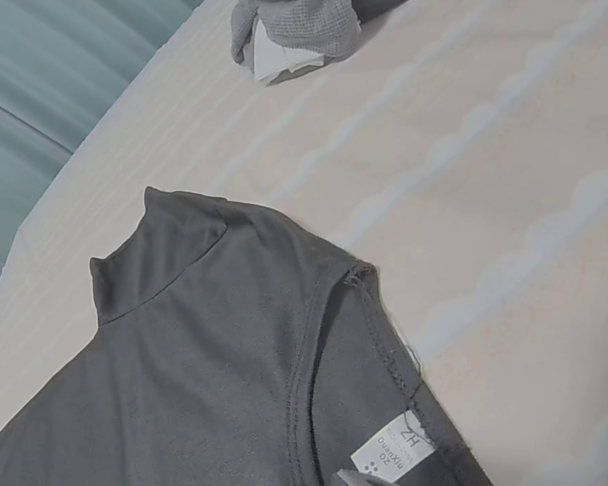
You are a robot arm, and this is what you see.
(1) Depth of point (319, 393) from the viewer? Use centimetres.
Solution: 16.9 cm
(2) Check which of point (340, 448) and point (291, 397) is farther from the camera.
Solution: point (291, 397)
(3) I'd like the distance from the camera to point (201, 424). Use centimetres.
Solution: 18.9 cm
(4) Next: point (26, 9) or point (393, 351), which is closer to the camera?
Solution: point (393, 351)
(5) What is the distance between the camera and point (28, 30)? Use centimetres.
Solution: 104.9 cm
